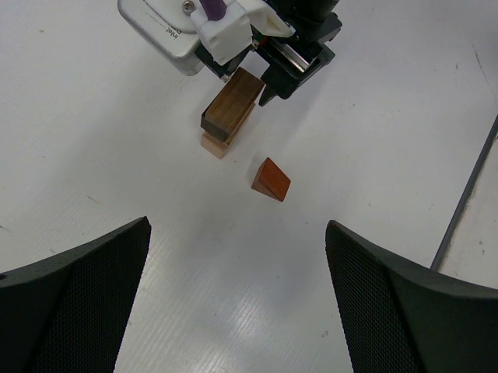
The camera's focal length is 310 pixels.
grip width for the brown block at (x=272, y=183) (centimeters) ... 3
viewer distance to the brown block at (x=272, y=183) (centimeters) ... 34
